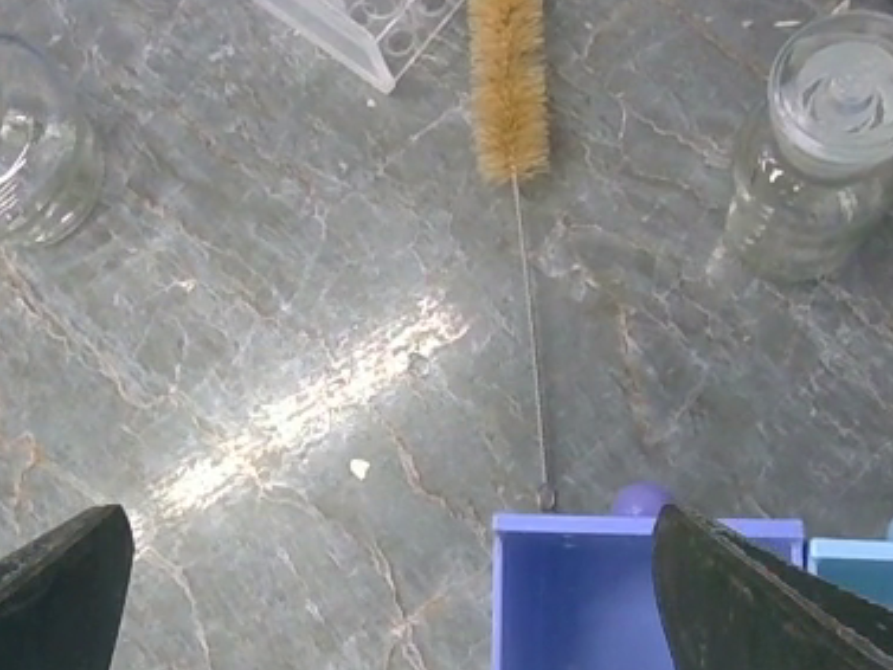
> From the camera's perspective, if the gripper moves sideways to knock the bottle at (856, 84) aside, is the gripper side closest to the bottle at (856, 84) its left or right?
Right
> Should the operator aim the camera further right or left to push the bottle at (856, 84) out of the frame sooner?
Left
